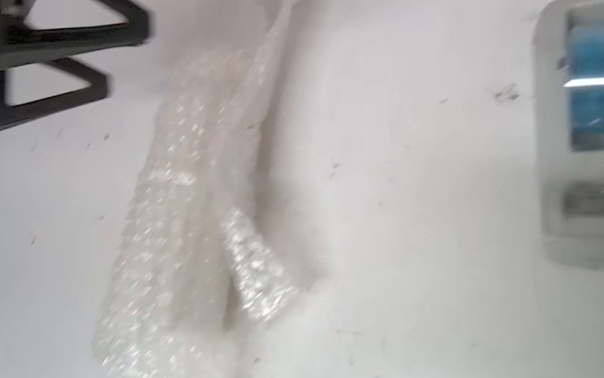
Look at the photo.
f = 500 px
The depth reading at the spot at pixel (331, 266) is 11.9 in.
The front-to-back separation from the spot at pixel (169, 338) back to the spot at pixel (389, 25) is 1.9 in.
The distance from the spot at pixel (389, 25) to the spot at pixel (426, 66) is 2.1 in.
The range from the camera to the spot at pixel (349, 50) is 14.6 in.
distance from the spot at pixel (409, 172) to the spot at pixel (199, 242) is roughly 5.4 in
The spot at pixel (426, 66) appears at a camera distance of 12.8 in.
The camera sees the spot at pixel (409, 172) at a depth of 11.8 in.
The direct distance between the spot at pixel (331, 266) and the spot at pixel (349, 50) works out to 6.1 in.
